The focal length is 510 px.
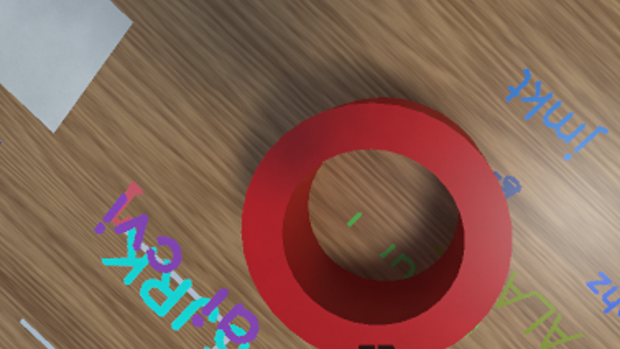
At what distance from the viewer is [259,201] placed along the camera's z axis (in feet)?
0.718

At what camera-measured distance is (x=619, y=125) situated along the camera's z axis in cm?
22.4

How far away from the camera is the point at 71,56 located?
0.918ft

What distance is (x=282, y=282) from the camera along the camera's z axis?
22.4 centimetres

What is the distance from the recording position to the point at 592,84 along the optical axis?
0.732 ft

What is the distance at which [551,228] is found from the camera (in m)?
0.239

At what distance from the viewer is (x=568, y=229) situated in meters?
0.237

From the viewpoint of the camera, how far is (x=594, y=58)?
221mm

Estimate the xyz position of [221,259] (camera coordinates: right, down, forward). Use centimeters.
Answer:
(-4.8, 4.6, 28.3)

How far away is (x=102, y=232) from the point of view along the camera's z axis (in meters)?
0.297
